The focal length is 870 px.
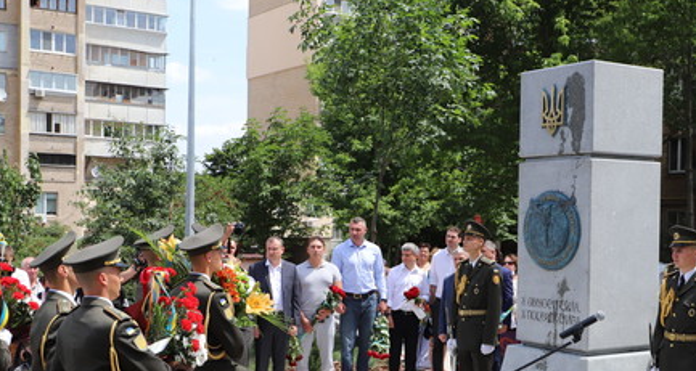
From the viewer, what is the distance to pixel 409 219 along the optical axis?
3843 cm

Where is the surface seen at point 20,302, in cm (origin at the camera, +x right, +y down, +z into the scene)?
(-312, 112, 832)

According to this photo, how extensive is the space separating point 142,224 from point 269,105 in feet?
143

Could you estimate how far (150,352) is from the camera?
5.41 meters

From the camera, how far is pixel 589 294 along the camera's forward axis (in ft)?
25.3

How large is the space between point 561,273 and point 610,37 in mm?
16835

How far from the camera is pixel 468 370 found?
980 centimetres

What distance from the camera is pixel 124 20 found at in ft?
176

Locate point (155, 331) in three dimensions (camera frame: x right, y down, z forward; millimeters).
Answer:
(-1385, 1051, 6281)

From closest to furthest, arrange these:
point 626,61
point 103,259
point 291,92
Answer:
point 103,259 → point 626,61 → point 291,92

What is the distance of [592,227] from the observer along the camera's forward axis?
7.71 m

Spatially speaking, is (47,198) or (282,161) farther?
(47,198)

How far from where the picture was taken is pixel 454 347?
9948 millimetres

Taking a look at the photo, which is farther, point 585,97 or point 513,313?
point 513,313

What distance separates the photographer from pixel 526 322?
8.40 metres

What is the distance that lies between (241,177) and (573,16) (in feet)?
42.2

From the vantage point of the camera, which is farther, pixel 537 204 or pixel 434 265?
pixel 434 265

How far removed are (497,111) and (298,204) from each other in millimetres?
8670

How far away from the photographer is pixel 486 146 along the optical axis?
2426cm

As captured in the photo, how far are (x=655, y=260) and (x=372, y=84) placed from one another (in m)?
8.38

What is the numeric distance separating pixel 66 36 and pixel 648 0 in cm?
3446

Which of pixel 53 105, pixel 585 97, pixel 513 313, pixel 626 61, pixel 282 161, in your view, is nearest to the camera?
pixel 585 97

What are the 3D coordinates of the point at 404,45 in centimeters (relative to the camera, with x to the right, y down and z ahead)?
(101, -251, 1566)
